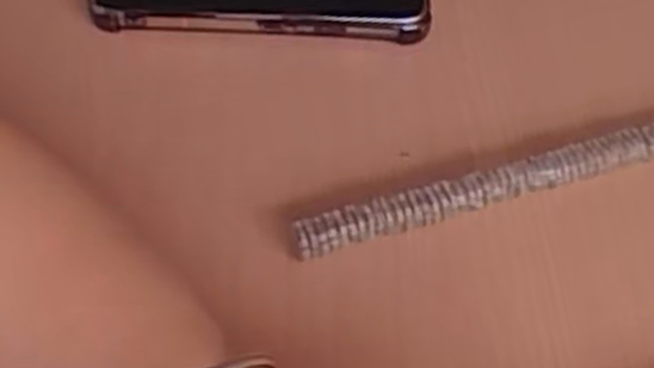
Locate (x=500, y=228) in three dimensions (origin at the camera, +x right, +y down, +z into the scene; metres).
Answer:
(0.072, 0.019, 0.388)

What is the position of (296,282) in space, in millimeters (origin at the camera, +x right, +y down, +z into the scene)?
(-11, 38, 370)

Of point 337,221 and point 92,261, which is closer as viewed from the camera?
point 92,261

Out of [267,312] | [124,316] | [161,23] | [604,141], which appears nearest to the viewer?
[124,316]

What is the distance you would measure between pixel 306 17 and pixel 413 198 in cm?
12.0

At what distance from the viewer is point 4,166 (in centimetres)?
30.5

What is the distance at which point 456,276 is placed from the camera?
37.9 cm

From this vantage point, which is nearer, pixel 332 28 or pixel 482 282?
pixel 482 282

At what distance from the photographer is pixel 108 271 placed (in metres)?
0.292

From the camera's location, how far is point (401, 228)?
38.0 cm

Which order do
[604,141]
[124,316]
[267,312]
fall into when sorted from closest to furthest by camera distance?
[124,316] < [267,312] < [604,141]

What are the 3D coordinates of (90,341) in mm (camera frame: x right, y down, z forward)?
(-69, 46, 284)

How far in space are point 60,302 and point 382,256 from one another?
133 mm

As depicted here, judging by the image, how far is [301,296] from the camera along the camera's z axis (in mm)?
367

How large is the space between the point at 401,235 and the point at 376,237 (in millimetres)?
10

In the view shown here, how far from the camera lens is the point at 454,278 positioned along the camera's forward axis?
0.378 metres

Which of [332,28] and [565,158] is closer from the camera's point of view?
[565,158]

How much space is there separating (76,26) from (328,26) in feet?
0.393

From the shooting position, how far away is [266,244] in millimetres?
379

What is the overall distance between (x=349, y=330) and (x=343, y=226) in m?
0.041

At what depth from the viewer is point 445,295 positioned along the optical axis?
37.4cm

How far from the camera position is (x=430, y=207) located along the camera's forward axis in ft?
1.250

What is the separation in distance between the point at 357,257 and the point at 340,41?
0.125 metres
